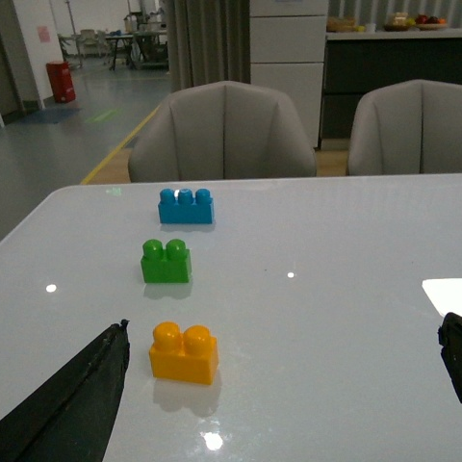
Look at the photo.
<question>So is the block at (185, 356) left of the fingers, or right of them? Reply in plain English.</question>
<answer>Hmm, left.</answer>
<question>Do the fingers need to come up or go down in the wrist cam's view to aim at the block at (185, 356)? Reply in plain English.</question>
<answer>Looks like down.</answer>
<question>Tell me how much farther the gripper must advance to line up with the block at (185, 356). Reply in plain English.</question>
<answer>7.6 inches from the fingertips.</answer>
